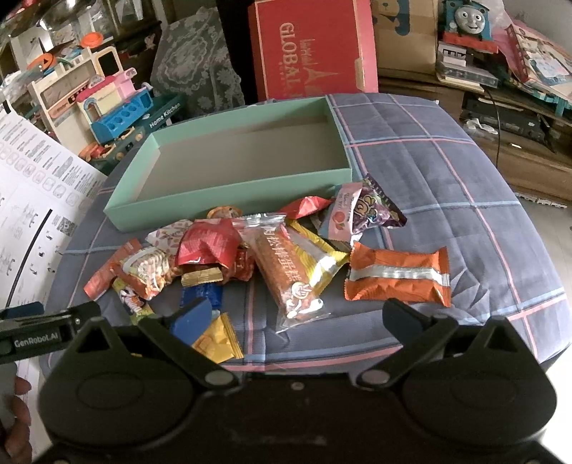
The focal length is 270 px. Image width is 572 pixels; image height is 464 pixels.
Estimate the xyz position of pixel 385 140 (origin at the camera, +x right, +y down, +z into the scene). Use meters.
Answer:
(0.160, -0.170, 0.436)

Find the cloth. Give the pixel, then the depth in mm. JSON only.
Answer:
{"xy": [446, 171], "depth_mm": 371}

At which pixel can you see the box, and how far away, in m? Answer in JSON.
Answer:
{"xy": [228, 192], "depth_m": 0.334}

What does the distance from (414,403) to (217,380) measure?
44 millimetres

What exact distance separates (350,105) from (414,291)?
0.461 metres

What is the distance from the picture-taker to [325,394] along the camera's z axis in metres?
0.050

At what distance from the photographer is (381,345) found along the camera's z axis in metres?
0.232

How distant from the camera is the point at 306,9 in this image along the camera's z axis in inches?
20.38

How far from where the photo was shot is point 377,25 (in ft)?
1.835

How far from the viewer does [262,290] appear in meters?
0.292

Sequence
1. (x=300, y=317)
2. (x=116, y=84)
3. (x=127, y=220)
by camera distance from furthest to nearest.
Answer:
(x=116, y=84) → (x=127, y=220) → (x=300, y=317)

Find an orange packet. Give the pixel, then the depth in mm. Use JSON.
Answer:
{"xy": [397, 275], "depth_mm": 255}

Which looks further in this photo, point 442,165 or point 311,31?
point 311,31

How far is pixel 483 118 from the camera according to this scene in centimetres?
71.7

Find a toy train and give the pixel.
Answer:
(468, 18)

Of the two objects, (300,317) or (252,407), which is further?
(300,317)

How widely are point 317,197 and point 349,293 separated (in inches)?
4.79

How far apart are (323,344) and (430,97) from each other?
2.554ft

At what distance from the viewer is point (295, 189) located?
335 mm

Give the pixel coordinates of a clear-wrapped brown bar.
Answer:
(286, 271)

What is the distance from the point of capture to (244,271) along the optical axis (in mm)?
273

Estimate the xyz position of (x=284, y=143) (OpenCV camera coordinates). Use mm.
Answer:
(-21, -169, 465)
